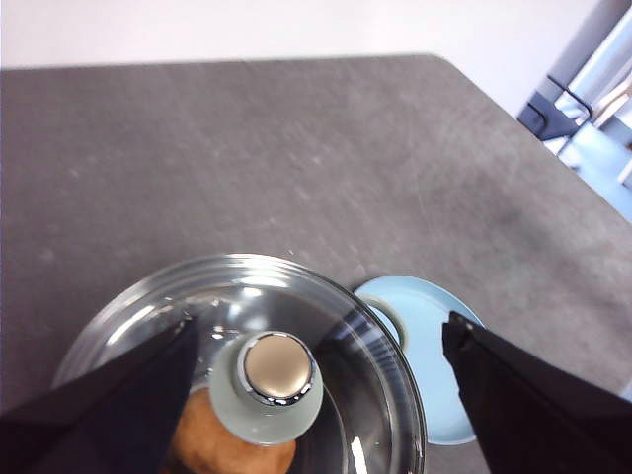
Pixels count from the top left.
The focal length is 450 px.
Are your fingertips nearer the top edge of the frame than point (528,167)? No
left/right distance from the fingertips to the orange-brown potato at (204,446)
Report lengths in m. Left by 0.077 m
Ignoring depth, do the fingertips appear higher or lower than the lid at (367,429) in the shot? Higher
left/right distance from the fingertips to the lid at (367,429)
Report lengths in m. Right by 0.036 m
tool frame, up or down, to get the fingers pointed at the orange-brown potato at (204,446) Down
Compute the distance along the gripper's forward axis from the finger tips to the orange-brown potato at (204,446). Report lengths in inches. 4.5 in
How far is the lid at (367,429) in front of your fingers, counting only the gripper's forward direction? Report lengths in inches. 6.7 in
